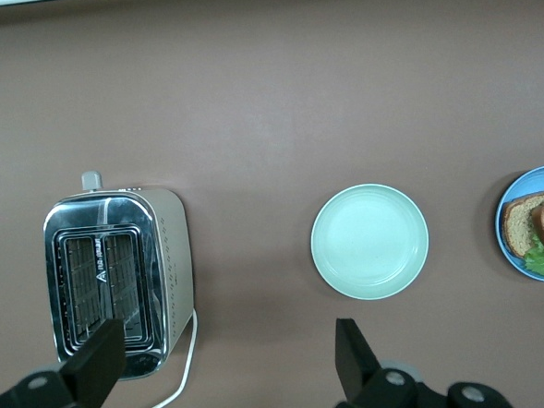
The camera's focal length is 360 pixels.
the toaster left-right offset relative to the gripper: Left 0.171 m.
the toaster depth along approach from fingertips: 0.308 m.
